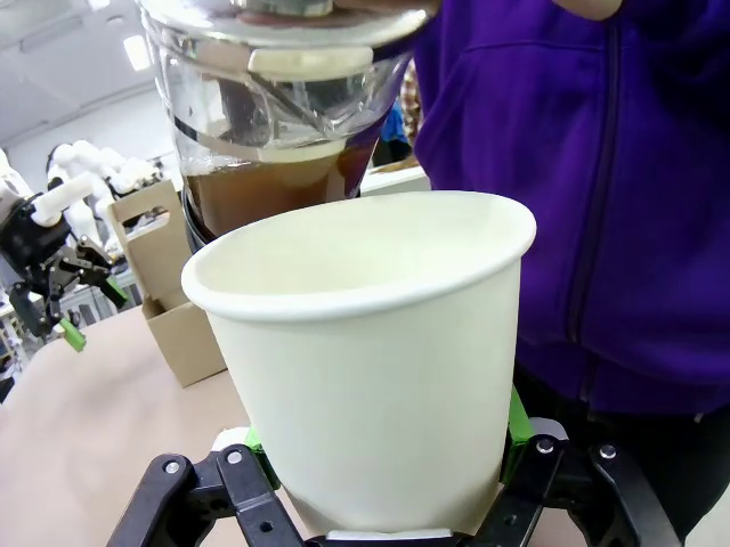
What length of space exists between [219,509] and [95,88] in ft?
18.74

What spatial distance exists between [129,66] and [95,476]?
5.04m

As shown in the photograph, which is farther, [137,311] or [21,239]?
[137,311]

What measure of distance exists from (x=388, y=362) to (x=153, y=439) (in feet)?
1.26

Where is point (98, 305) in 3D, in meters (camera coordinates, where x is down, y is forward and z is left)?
(0.123, 1.839, 1.383)

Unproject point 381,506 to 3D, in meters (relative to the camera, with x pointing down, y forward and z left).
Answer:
(0.050, 0.083, -0.004)

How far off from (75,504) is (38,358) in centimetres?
53.7

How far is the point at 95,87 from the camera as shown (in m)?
3.96

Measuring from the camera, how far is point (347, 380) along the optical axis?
0.221 ft

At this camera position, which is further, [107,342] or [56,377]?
[107,342]

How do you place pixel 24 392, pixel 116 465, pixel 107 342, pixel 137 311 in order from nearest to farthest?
pixel 116 465
pixel 24 392
pixel 107 342
pixel 137 311

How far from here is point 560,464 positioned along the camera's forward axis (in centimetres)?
8.8

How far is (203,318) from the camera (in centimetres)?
43.0

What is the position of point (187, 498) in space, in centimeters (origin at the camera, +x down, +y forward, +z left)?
(5.4, 8.8, 4.5)

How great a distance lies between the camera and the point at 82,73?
3244mm

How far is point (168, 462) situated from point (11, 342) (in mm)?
2305

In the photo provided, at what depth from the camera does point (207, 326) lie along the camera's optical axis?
1.424 feet

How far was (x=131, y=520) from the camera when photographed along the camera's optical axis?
0.07 meters

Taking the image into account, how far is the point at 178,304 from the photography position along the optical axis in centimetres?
53.6

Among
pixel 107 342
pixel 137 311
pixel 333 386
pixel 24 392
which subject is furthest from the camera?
pixel 137 311

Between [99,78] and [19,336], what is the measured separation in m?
3.57

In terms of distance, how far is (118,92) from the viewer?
4670mm

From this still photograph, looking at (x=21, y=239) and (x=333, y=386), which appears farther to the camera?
(x=21, y=239)
